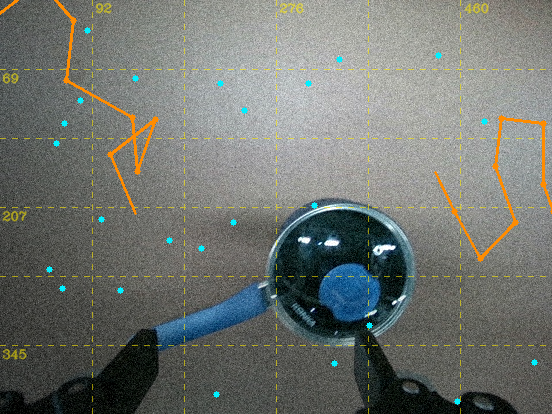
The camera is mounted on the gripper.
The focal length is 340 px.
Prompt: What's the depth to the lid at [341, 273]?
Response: approx. 34.0 centimetres

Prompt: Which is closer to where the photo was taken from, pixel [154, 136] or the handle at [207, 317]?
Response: the handle at [207, 317]

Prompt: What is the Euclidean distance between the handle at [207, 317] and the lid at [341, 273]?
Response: approx. 16.1 centimetres

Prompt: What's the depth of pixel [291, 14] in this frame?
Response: approx. 41.7 centimetres

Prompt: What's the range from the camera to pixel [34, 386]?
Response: approx. 49.7 centimetres

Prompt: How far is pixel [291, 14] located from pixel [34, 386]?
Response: approx. 64.2 centimetres

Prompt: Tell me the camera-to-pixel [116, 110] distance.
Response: approx. 43.4 centimetres

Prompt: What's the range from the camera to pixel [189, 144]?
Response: approx. 44.2 centimetres

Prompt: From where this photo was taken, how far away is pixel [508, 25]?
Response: approx. 42.0 centimetres

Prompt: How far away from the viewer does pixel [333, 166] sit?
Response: approx. 44.8 centimetres

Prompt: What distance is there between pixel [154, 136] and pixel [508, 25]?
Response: approx. 47.5 centimetres

